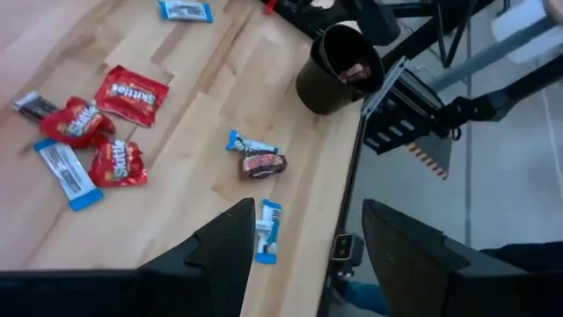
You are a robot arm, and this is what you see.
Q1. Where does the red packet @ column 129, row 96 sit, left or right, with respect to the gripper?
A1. Left

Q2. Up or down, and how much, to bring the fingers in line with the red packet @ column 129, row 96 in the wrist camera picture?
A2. Up by 0.2 inches

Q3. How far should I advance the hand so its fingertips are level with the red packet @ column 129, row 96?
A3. 12.2 inches

